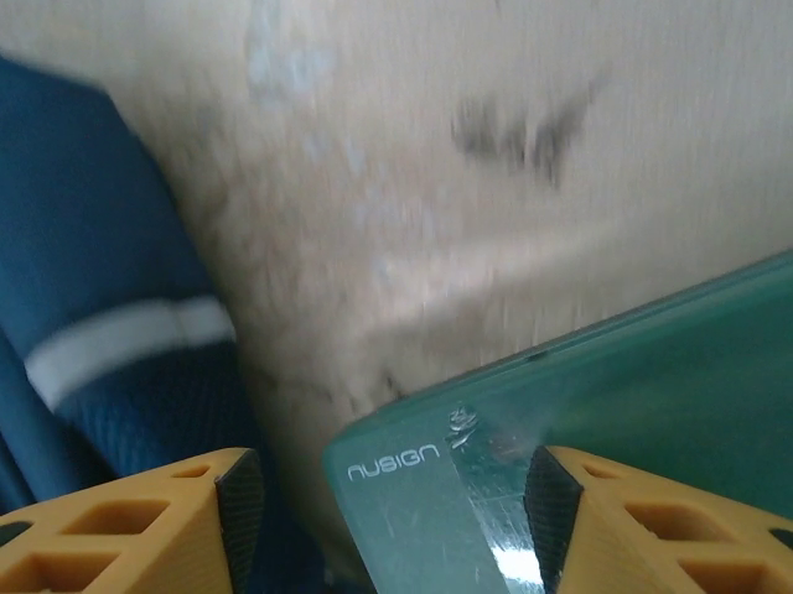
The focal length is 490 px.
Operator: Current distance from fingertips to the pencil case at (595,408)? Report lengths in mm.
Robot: 39 mm
